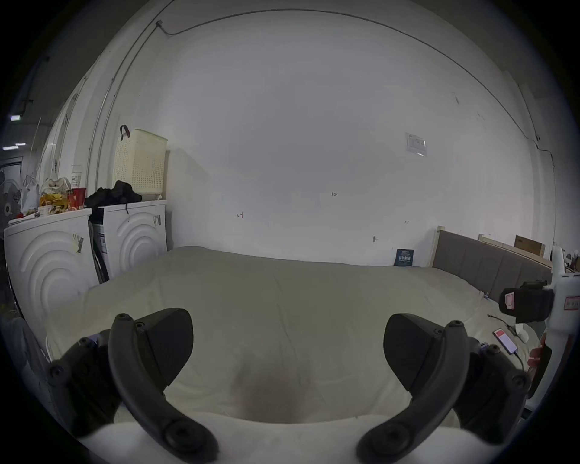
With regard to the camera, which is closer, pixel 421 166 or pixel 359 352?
pixel 359 352

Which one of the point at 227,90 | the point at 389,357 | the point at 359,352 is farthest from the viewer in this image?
the point at 227,90

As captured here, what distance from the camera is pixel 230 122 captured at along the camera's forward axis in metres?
1.051

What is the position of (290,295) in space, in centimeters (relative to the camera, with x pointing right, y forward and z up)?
(0.2, 67.3, -25.9)

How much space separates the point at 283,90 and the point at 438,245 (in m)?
1.700

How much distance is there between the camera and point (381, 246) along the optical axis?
1.163 metres

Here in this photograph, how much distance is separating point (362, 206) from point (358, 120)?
0.641 meters

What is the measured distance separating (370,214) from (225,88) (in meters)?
1.511

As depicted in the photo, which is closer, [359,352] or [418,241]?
[359,352]

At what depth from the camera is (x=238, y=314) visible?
1.689 feet

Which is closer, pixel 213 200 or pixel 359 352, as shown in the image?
pixel 359 352

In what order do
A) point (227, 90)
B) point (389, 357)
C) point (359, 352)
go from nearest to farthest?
point (389, 357), point (359, 352), point (227, 90)

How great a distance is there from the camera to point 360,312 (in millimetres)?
571

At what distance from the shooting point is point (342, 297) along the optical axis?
682 mm

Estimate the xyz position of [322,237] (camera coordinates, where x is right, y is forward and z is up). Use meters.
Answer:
(0.225, 1.171, -0.031)

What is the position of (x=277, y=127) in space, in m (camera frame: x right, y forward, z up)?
(-0.088, 1.050, 0.737)

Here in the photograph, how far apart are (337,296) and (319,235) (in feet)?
1.786

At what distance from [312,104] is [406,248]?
51.63 inches

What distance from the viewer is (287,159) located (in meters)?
1.093

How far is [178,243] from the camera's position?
124.9cm

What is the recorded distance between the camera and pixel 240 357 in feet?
1.129

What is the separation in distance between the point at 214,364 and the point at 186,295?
34.0 cm

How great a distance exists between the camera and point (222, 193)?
115.6cm
